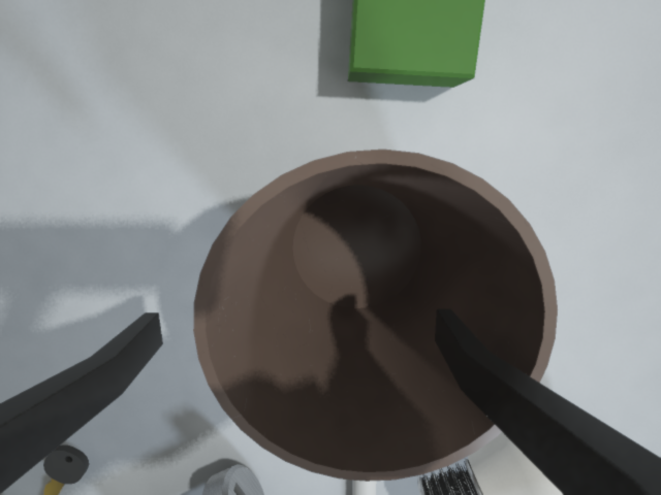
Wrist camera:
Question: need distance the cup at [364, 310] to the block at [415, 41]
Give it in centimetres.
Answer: The Euclidean distance from the cup at [364, 310] to the block at [415, 41] measures 10.7 cm.

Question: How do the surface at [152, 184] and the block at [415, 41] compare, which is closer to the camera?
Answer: Of the two, the surface at [152, 184] and the block at [415, 41], the one nearest the camera is the block at [415, 41].

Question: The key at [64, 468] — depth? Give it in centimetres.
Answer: The camera is separated from the key at [64, 468] by 20.5 cm.

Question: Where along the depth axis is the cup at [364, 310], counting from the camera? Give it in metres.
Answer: The distance from the camera to the cup at [364, 310] is 0.177 m.

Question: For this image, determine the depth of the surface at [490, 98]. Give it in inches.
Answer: Looking through the camera, the surface at [490, 98] is about 6.3 in away.

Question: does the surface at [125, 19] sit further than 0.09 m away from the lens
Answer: Yes

